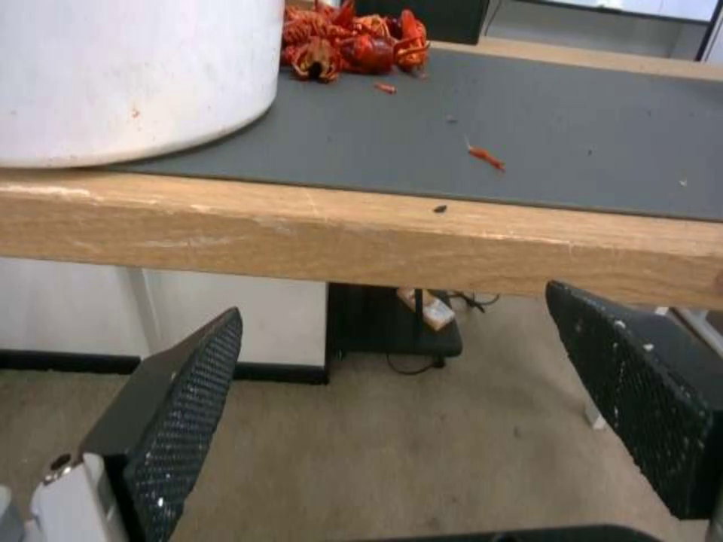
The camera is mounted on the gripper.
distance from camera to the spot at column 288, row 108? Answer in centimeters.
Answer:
22.7 cm from the camera.
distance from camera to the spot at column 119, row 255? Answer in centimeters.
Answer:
14.4 cm from the camera.
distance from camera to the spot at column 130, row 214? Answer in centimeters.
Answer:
13.7 cm from the camera.
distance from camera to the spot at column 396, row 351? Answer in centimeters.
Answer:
113.5 cm from the camera.
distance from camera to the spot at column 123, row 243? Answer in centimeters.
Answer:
14.1 cm from the camera.
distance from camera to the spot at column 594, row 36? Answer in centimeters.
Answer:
265.0 cm from the camera.
